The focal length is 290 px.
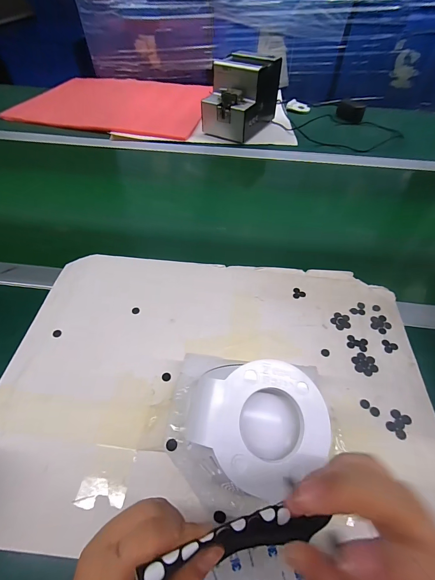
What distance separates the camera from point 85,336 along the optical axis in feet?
1.24

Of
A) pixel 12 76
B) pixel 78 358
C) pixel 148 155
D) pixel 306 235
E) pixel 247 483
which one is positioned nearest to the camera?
pixel 247 483

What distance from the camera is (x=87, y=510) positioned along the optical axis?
261 millimetres

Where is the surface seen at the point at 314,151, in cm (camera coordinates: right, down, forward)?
(24.5, -34.9, 72.7)

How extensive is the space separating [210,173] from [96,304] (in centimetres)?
114.7

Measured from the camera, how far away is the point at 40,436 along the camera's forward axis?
11.75 inches

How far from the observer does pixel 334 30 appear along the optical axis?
2.797ft

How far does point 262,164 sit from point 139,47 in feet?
2.16

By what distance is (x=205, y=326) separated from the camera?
0.39 meters

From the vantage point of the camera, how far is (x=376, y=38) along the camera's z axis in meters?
0.86

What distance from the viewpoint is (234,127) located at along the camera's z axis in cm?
69.8

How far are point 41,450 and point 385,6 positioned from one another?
1.27 m

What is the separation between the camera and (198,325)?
38.5 cm

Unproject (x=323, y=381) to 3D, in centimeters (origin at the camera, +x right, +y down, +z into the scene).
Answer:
(12.4, 10.7, 33.8)

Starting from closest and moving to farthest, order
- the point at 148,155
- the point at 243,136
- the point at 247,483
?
the point at 247,483 → the point at 243,136 → the point at 148,155

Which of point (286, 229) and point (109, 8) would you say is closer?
point (109, 8)

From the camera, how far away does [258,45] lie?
2.990 feet

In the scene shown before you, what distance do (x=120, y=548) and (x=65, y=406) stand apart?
0.652ft

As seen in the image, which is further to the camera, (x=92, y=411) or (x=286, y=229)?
(x=286, y=229)

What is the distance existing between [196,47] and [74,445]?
45.99 inches

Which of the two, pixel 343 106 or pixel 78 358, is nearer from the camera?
pixel 78 358

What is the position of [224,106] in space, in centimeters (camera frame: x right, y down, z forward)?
(1.6, -44.0, 68.9)

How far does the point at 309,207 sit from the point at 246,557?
1.40 m
